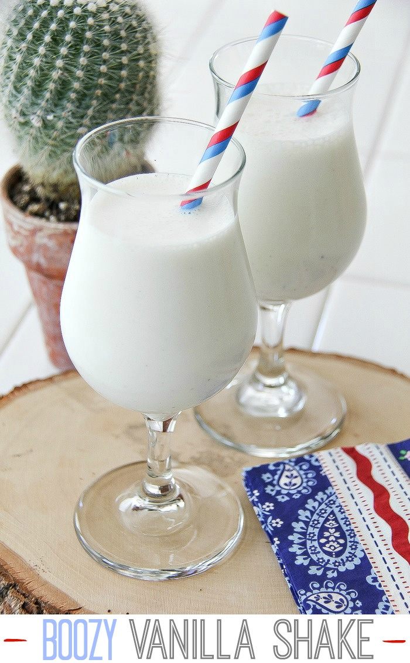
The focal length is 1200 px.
Looking at the red and white striped straw at pixel column 236, row 106, how wide is it? About 7 millimetres.
What is the longest measurement of the glass foot base at pixel column 160, row 526? It's 79 millimetres long.
Determine whether the white milkshake at pixel column 159, row 296 is narrower than 60 millimetres. no
